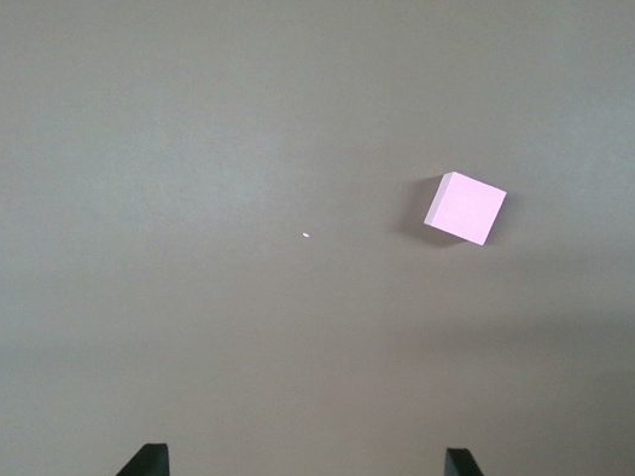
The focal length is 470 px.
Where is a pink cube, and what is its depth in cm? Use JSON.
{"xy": [465, 208], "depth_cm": 48.5}
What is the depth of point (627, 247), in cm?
54.6
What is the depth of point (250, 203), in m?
0.563
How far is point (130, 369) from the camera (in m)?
0.611
